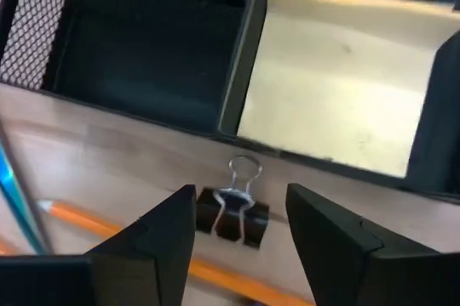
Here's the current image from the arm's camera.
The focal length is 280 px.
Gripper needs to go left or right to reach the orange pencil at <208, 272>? left
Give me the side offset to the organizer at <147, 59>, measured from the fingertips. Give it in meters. left 0.049 meters
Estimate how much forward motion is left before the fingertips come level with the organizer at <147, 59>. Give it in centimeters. about 5.5 centimeters
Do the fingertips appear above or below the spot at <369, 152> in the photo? below
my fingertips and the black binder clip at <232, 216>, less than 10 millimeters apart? no
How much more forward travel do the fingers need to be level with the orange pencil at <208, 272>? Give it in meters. about 0.009 meters
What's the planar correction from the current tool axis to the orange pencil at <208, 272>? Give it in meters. left 0.017 meters / down 0.045 meters
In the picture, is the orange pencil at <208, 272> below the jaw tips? yes
